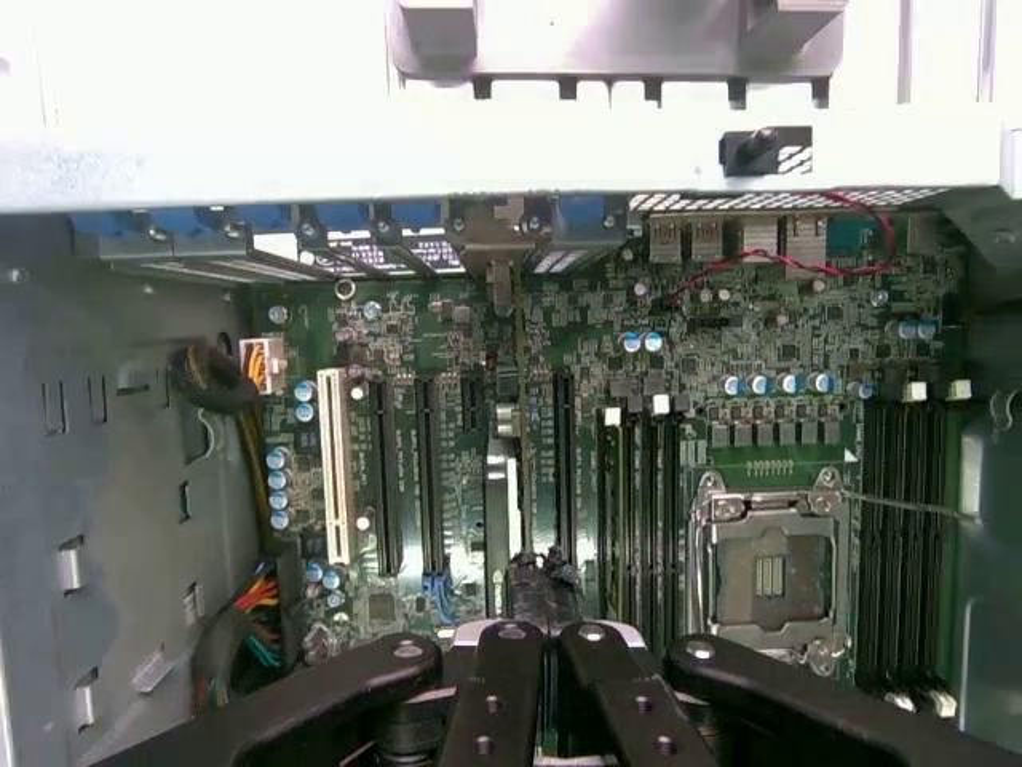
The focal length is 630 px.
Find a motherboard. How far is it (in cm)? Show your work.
Position in the image: (650, 422)
Endpoints: (268, 451), (870, 446)
Size in pixels = sqrt((870 - 268)^2 + (451 - 446)^2) = 602 px
Physical size ≈ 27.5 cm
Distance from the camera = focal length * physical size / size in pixels = 630 * 27.5 / 602 = 28.8 cm
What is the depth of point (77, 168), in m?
0.127
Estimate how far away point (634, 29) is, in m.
0.285
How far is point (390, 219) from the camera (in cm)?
16.8
